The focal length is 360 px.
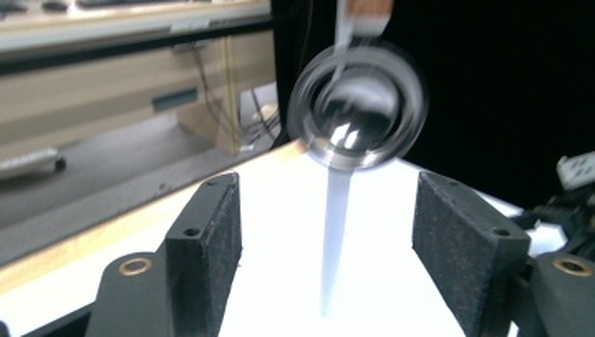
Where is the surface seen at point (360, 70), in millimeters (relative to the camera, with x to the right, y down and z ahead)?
(39, -61, 228)

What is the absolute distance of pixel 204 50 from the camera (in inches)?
62.32

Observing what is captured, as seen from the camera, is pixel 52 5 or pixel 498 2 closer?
pixel 498 2

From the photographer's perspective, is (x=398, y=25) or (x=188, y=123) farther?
(x=188, y=123)

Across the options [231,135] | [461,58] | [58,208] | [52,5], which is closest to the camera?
[461,58]

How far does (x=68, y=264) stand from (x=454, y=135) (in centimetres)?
118.2

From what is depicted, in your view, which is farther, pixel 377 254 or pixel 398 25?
pixel 398 25

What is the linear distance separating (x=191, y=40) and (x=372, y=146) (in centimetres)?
108.0

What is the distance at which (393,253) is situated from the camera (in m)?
0.453

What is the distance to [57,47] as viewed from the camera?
3.789 ft

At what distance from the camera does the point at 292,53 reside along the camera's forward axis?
5.078 feet

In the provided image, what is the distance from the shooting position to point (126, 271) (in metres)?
0.062

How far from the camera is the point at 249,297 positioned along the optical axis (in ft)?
1.249

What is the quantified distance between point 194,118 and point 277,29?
829 mm

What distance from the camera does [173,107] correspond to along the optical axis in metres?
1.582

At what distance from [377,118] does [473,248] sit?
0.545 feet

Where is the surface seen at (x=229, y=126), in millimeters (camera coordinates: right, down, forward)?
(-346, -209, 1833)

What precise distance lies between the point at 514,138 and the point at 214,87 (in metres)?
1.233

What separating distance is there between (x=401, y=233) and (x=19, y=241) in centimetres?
150.3

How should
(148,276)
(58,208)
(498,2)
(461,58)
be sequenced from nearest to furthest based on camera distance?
(148,276)
(498,2)
(461,58)
(58,208)

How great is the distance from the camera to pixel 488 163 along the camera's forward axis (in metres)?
1.198

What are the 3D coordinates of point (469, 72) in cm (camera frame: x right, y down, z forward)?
(53.9, -30.0, 114.2)

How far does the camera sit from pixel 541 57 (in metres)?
0.995
